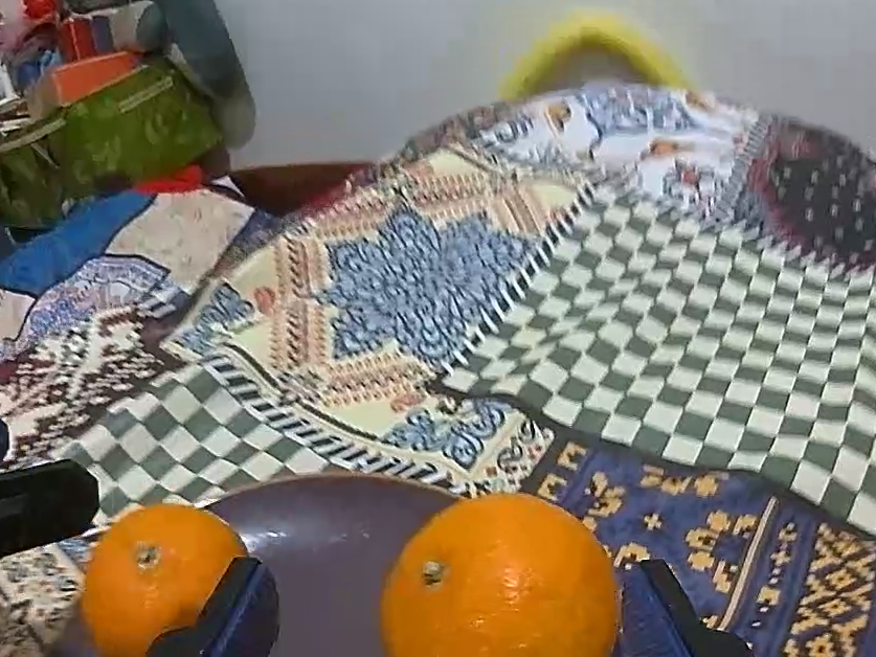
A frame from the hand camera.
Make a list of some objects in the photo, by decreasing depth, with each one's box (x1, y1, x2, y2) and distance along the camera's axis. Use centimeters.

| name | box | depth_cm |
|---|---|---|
| red box | [58, 14, 118, 61] | 119.2 |
| yellow curved object | [500, 12, 691, 100] | 108.7 |

